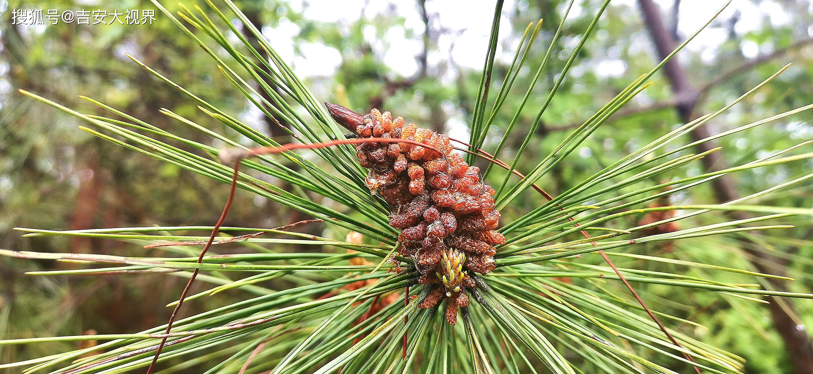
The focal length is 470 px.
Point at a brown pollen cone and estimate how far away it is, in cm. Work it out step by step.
Position in the image: (429, 202)
Endpoints: (372, 109), (473, 285)
Span in the image = √((473 - 372)² + (285 - 109)²) = 203 px
Physical span ≈ 5.8 cm
Distance from the camera = focal length · physical span / span in the image = 470 · 5.8 / 203 = 13.4 cm
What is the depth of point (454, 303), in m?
0.137
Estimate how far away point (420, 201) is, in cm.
13.5
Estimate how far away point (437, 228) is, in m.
0.129
